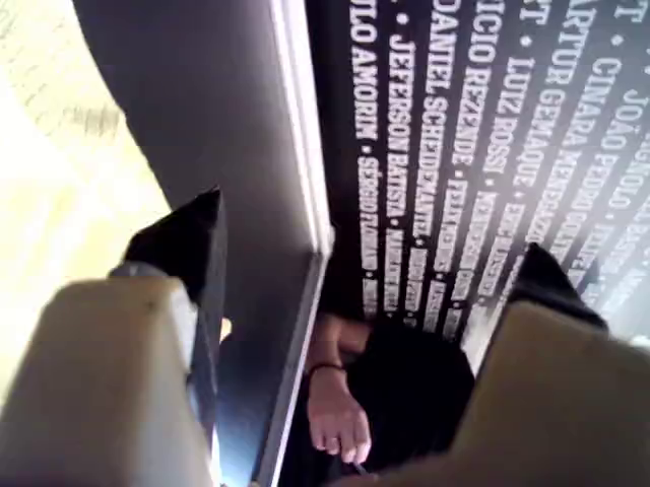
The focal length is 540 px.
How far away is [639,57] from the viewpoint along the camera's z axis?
567mm
